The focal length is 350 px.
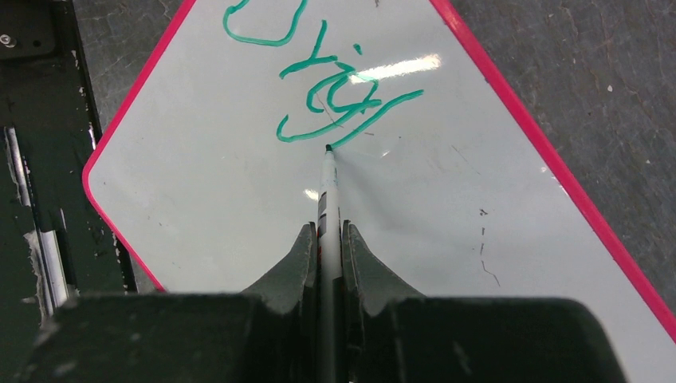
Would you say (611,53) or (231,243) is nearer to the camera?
(231,243)

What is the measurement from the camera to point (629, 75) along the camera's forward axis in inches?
16.10

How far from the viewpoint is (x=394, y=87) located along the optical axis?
16.3 centimetres

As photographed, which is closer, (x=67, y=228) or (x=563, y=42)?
(x=67, y=228)

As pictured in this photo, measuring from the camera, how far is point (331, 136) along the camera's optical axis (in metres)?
0.185

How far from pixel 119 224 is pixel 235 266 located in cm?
11.9

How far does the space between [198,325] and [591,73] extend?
50.8 centimetres

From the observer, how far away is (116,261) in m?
0.315

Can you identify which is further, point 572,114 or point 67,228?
point 572,114

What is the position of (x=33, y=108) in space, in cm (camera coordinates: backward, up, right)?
(-31.0, 7.7, -27.5)

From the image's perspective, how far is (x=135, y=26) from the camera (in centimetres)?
32.9

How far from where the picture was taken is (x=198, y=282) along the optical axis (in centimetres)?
27.3

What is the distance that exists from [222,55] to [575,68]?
406 mm

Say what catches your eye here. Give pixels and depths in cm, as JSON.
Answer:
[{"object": "marker", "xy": [328, 187], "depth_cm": 16.1}]

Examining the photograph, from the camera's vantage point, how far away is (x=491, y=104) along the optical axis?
151mm

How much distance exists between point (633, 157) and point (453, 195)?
37.6cm

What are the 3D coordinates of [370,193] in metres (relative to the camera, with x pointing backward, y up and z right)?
(-0.189, 0.000, 0.019)

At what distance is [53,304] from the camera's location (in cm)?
30.4
